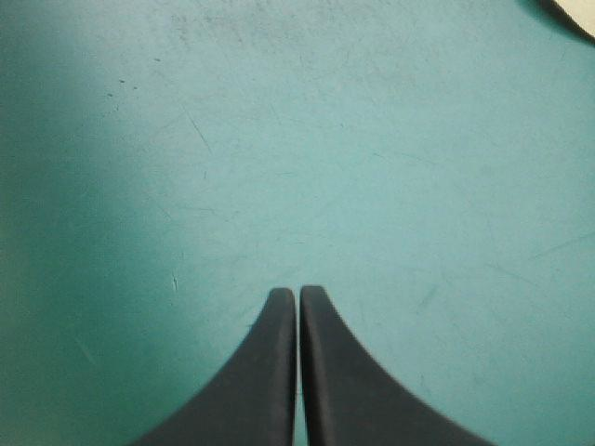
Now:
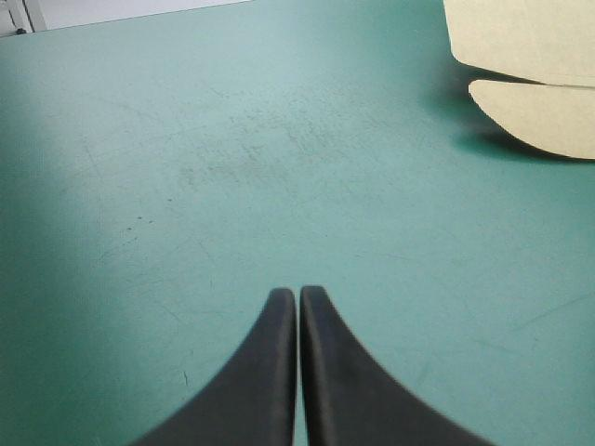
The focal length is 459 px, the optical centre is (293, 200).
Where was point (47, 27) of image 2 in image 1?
out of view
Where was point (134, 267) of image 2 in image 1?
[116, 145]
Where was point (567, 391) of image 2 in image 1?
[577, 328]
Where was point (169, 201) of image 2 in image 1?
[157, 61]
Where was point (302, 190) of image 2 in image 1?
[319, 61]
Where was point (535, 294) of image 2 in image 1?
[568, 216]
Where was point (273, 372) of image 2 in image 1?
on the gripper
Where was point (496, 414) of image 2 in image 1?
[498, 347]
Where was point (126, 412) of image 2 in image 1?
[111, 313]
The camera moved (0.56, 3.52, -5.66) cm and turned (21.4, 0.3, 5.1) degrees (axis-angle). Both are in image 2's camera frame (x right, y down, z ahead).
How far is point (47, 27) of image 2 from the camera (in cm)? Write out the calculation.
Match in image 1: out of view, so can't triangulate
Depth ≈ 67.5 cm
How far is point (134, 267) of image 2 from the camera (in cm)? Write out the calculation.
Match in image 1: (116, 145)
Lens distortion: small
Corrected for the turn = (116, 145) rotated by (-21.4, -0.3, -5.1) degrees = (111, 336)
Shift in y = 336 - 267 = 69 px
Pixels from centre = 336 - 200 = 136 px
Depth = (focal length * move down - pixels from centre * move ahead) / shift = (459 * 3.52 - 136 * (-5.66)) / 69 = (1615.68 - (-769.76)) / 69 = 2385.44 / 69 = 34.6 cm
